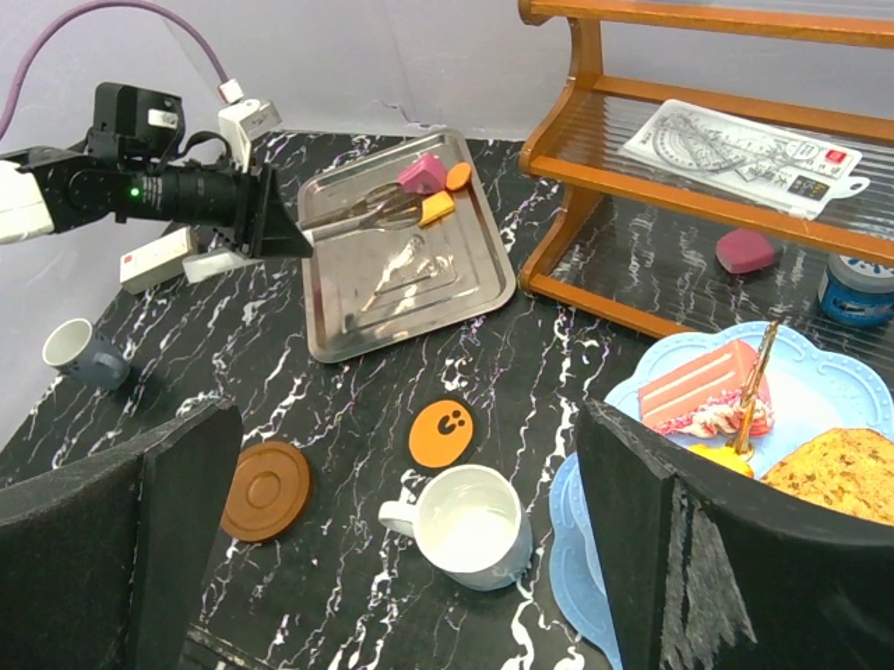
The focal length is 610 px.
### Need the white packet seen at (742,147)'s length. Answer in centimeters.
18.8 centimeters.

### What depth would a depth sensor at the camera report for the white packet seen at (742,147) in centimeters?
51.8 centimeters.

